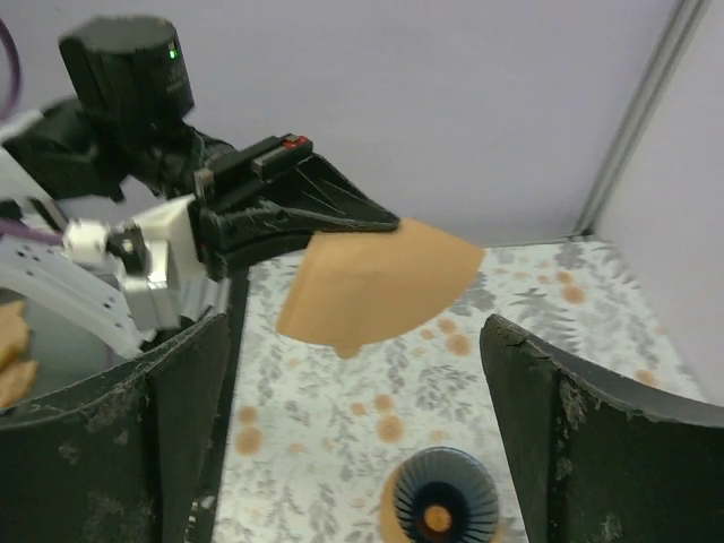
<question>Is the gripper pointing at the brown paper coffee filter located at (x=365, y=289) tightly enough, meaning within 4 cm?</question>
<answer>Nope.</answer>
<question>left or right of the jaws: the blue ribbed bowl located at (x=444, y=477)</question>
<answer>right</answer>
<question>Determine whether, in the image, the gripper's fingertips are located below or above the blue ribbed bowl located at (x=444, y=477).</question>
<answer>Above.</answer>
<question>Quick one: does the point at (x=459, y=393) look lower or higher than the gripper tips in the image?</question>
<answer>Lower.</answer>
